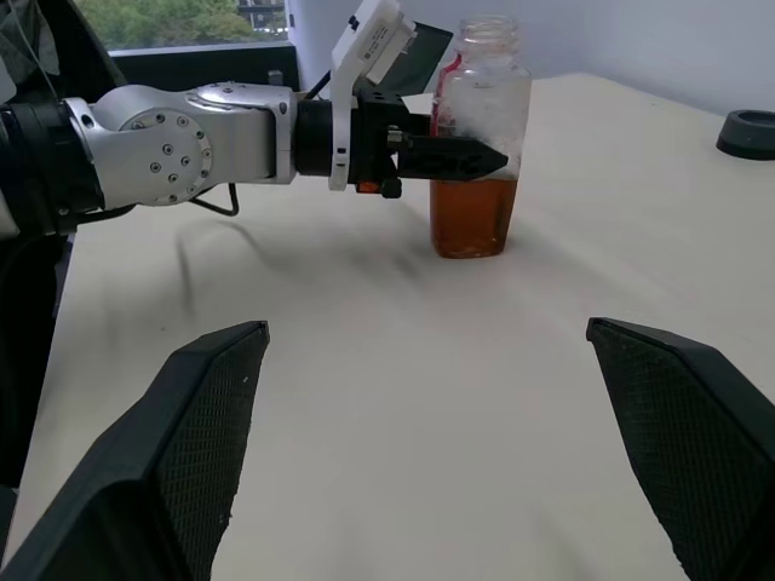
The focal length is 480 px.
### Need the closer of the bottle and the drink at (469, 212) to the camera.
the bottle

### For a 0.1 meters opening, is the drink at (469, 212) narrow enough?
yep

